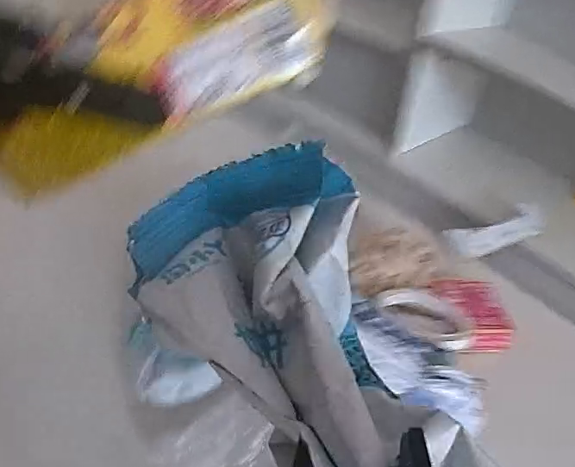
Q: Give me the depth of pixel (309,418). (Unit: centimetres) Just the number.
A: 11.0
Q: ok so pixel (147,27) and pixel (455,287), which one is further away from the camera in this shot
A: pixel (455,287)
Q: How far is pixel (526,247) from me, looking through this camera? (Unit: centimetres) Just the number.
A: 39.5
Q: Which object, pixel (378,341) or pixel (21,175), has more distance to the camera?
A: pixel (378,341)
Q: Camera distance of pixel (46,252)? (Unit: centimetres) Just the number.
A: 35.1
